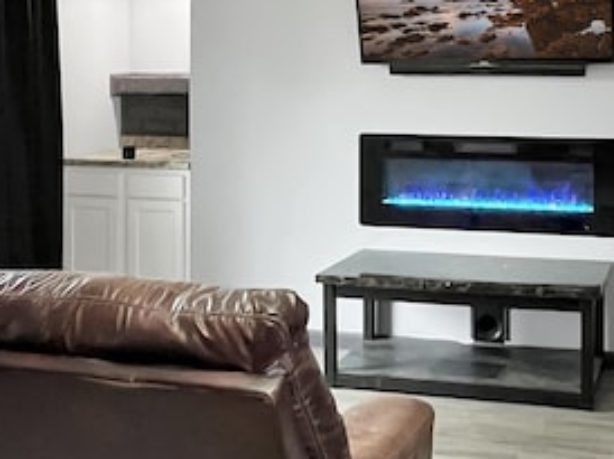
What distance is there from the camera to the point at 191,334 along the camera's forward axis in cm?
189

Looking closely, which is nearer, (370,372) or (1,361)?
(1,361)

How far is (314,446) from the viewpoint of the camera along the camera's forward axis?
6.42ft

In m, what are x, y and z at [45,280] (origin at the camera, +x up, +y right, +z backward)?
(-0.10, -0.50, -2.09)

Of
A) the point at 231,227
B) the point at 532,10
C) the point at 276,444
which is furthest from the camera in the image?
the point at 231,227

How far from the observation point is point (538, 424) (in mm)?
4170

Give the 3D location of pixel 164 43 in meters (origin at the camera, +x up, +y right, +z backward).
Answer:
(1.10, -0.83, -6.15)

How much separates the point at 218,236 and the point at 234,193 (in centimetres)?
24

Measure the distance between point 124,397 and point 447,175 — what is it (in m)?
3.26

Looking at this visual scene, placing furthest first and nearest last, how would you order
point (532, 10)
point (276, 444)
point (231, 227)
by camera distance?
point (231, 227) > point (532, 10) > point (276, 444)

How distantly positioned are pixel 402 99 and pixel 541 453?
1905 millimetres

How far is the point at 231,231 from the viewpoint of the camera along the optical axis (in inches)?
215

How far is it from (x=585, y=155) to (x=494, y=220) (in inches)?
21.2

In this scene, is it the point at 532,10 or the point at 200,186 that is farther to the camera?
the point at 200,186

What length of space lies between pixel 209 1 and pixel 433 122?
1344 millimetres

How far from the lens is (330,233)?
5.27 m

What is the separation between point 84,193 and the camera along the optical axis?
18.9ft

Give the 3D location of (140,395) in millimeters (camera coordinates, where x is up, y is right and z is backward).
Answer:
(-290, -292, -1920)

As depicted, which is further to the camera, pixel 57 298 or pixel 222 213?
pixel 222 213

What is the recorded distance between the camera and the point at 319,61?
5.16 metres

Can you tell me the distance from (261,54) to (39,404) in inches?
137

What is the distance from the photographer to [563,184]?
15.8 feet

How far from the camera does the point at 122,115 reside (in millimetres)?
6202
